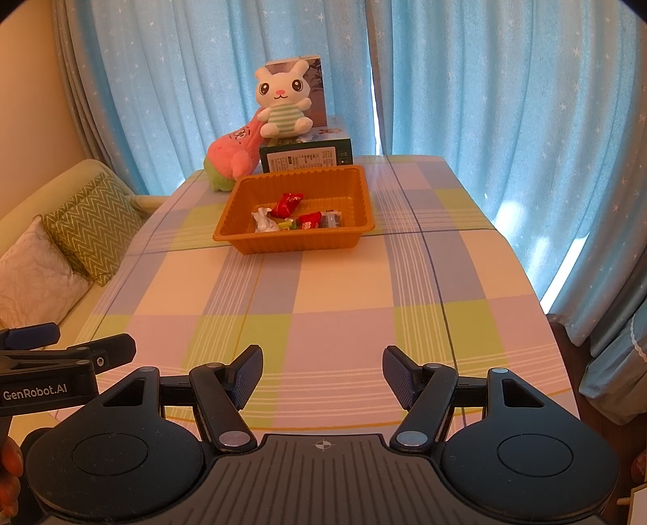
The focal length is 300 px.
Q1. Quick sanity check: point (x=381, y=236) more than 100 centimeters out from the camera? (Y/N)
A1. N.

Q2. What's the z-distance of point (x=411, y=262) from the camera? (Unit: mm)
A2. Maybe 489 millimeters.

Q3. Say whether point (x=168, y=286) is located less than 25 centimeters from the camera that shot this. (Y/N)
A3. N.

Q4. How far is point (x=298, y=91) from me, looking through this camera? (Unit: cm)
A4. Somewhere near 56.6 centimeters.

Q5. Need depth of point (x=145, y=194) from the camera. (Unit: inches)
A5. Estimated at 54.4 inches.

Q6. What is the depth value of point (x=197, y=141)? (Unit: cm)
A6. Approximately 106.9 centimeters.

